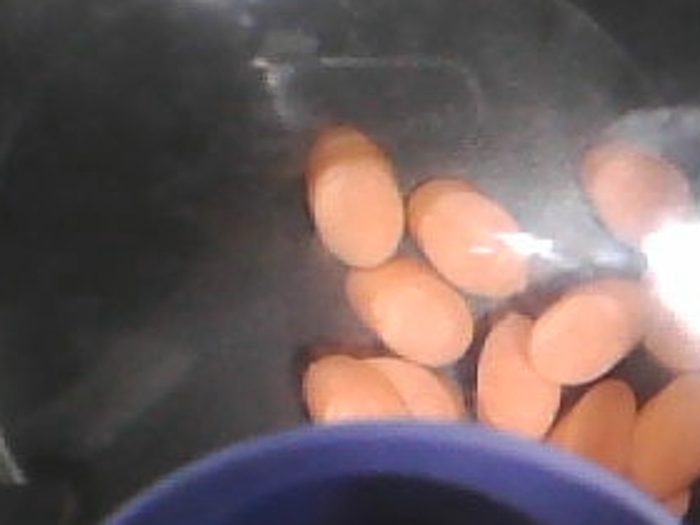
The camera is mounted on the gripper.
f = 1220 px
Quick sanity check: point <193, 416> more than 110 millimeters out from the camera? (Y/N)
Y

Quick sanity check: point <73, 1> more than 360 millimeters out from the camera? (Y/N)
N

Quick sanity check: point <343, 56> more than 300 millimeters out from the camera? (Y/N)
N

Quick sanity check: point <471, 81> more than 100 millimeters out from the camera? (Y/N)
Y

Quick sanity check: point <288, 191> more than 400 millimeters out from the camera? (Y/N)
N

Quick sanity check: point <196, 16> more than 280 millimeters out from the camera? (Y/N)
N

